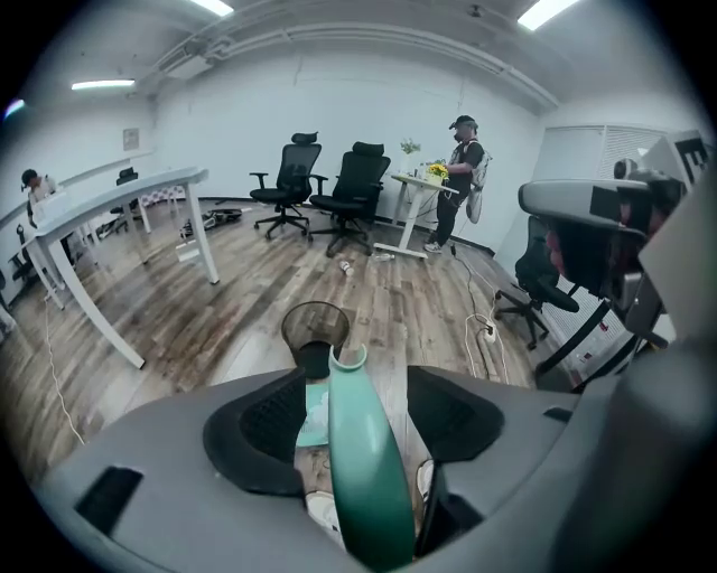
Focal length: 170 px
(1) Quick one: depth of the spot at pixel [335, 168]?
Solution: 2.36 m.
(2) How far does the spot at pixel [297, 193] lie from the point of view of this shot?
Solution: 1.61 m.
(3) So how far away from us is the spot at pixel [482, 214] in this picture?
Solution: 2.36 m.
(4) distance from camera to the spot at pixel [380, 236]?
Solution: 2.09 m.
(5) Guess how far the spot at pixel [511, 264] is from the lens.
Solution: 2.15 m.
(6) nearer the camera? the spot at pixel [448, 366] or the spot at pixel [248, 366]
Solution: The spot at pixel [248, 366].
